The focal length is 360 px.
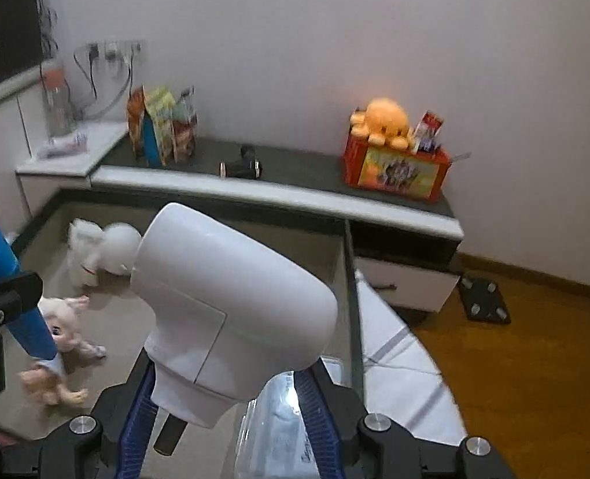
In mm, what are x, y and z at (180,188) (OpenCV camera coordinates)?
(-321, -150, 974)

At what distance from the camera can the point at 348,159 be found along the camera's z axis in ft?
3.870

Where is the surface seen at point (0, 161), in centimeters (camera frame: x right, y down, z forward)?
(-90.4, -27.5, 82.1)

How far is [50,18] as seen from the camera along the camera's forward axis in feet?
3.004

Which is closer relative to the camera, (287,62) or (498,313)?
(287,62)

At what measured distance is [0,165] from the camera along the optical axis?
2.710 feet

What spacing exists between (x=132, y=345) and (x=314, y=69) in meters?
1.108

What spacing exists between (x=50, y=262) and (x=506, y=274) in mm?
1868

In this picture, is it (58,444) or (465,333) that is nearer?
(58,444)

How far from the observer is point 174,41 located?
3.404 feet

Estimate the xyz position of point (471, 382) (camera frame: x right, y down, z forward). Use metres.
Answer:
(0.651, 0.480, 1.085)

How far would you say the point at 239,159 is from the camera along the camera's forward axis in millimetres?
1143

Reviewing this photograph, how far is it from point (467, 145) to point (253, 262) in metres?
1.398

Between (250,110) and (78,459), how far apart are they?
125.9cm

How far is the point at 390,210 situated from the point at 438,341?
533mm

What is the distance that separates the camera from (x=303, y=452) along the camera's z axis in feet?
0.569

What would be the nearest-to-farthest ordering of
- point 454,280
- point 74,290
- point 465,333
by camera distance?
point 74,290, point 454,280, point 465,333

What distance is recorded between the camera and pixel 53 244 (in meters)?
0.287

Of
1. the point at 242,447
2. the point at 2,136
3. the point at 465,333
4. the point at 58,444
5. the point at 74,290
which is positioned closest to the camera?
the point at 58,444

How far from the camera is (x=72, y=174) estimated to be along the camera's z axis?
91.6cm

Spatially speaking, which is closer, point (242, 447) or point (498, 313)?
point (242, 447)

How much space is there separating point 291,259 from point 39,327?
0.746 ft

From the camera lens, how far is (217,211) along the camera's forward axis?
1.028 ft
